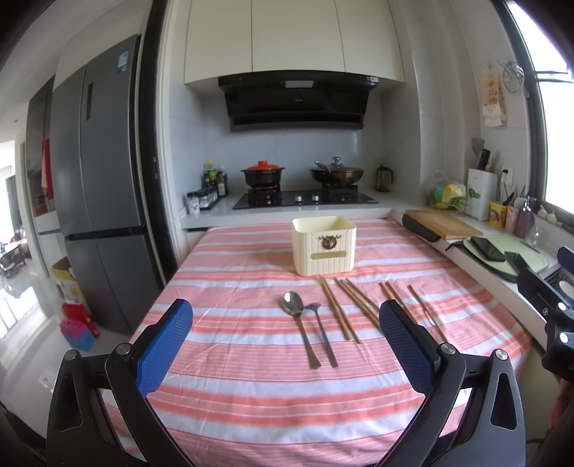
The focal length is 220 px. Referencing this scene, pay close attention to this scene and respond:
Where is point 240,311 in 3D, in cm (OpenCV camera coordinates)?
(-9.7, 16.1, 46.1)

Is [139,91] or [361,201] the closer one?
[139,91]

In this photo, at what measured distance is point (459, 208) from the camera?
34.61 inches

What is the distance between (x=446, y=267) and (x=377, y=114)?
128.8 centimetres

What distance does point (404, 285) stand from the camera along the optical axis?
504mm

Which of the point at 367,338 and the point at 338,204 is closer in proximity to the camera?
the point at 367,338

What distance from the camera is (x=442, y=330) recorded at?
1.112 ft

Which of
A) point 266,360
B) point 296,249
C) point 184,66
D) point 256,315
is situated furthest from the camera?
point 184,66

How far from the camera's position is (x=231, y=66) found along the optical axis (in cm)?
89.7

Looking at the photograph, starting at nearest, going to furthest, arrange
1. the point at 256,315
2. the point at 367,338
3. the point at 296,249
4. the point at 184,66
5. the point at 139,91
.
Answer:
the point at 367,338 < the point at 256,315 < the point at 296,249 < the point at 139,91 < the point at 184,66

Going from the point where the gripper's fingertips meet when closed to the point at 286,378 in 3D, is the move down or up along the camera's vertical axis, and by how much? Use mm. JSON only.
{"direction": "down", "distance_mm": 185}

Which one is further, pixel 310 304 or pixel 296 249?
pixel 296 249

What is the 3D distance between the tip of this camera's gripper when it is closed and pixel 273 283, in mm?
442

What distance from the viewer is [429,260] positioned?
609 mm

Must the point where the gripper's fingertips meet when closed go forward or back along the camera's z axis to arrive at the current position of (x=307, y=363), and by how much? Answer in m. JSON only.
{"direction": "forward", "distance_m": 0.196}

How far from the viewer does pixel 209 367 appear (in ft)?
1.03

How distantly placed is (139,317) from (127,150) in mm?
999

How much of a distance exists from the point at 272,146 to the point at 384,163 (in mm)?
817

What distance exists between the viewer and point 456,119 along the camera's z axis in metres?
0.80

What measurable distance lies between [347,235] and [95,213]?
1.27 meters

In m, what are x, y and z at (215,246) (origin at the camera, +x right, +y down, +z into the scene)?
(-0.258, 0.034, 0.794)

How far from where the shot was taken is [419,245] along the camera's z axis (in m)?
0.72

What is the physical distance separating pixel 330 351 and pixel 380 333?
0.11 meters

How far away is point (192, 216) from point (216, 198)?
0.921ft

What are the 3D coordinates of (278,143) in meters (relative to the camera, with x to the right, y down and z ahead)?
(-0.047, -0.643, 1.426)

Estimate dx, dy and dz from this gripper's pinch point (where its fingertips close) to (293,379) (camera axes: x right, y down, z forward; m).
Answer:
(0.013, 0.186, 0.164)

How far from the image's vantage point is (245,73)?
92.7 cm
